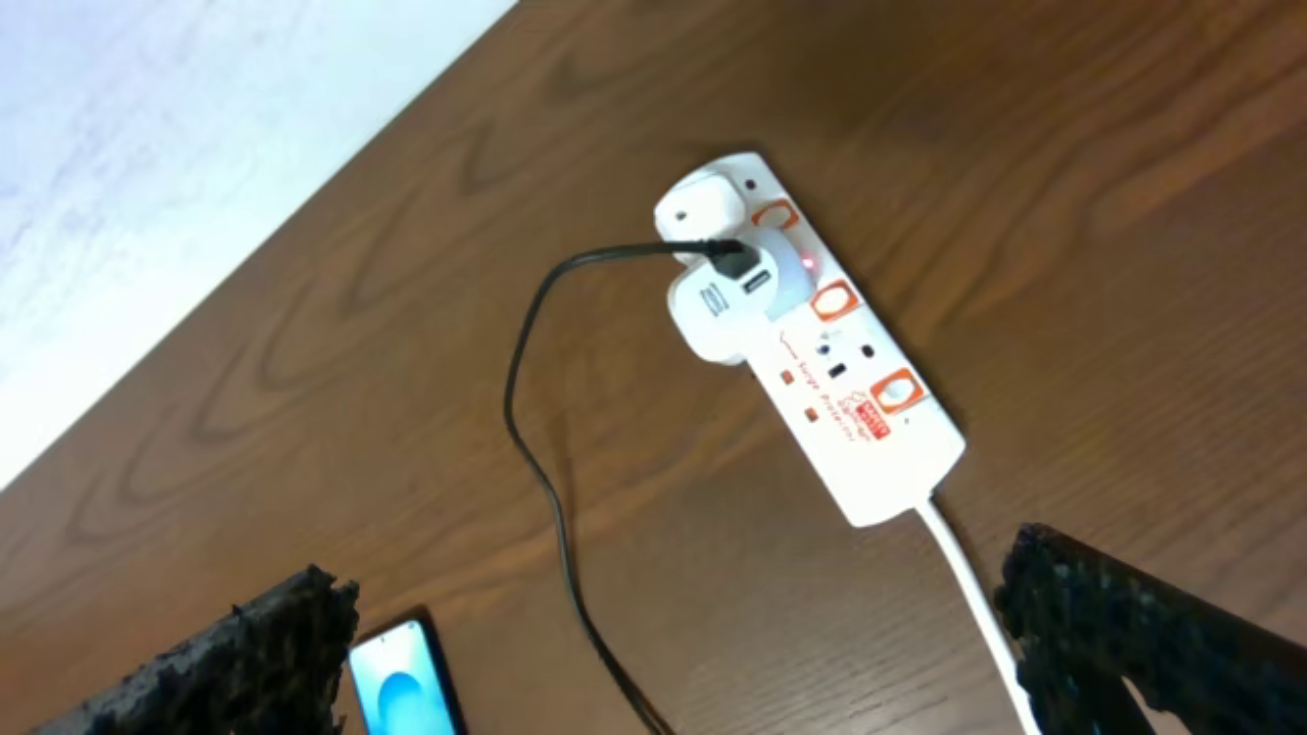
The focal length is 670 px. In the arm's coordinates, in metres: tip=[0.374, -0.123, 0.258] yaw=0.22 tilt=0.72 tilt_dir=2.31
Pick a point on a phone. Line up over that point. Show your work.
Phone: pixel (397, 662)
Where the gripper would land: (855, 522)
Offset right in the picture ≈ -0.299 m
Offset up in the picture ≈ -0.100 m
Picture right, in the arm's axes = (cos(yaw), sin(yaw)) = (cos(0.22), sin(0.22)) = (0.976, 0.218)
Picture up, in the arm's axes = (-sin(yaw), cos(yaw)) = (-0.218, 0.976)
Move = offset right · picture right + offset up · picture up = -0.299 · (0.976, 0.218) + (-0.100) · (-0.218, 0.976) = (-0.270, -0.163) m
New position = tip + move = (0.374, -0.123) + (-0.270, -0.163) = (0.104, -0.286) m
Distance to move = √((-0.270)² + (-0.163)²) = 0.315 m
Lined up to begin with (within 0.02 m)? 0.315 ≥ 0.02, so no
